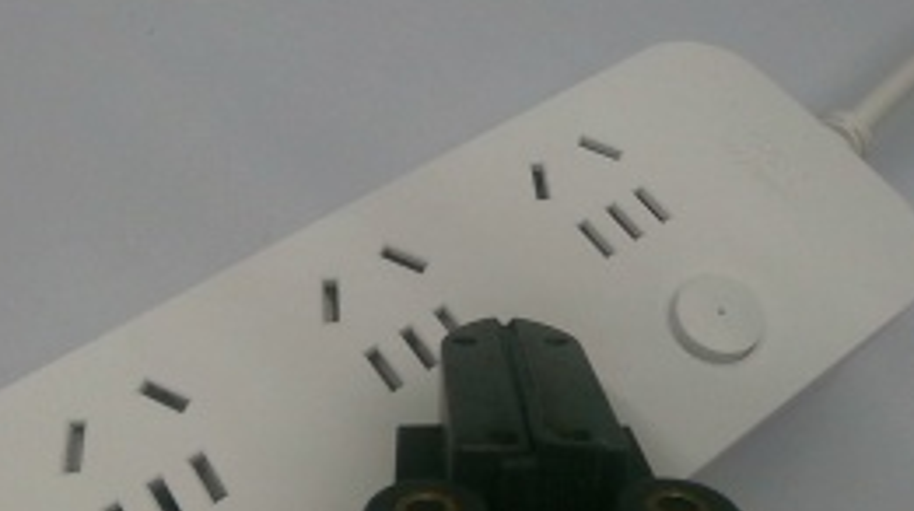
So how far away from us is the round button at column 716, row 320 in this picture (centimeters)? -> Depth: 11.7 cm.
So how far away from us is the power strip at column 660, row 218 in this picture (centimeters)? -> Depth: 12.8 cm.
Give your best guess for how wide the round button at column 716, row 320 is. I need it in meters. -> I'd put it at 0.014 m.
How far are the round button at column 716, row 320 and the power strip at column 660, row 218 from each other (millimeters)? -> Looks like 21 mm.
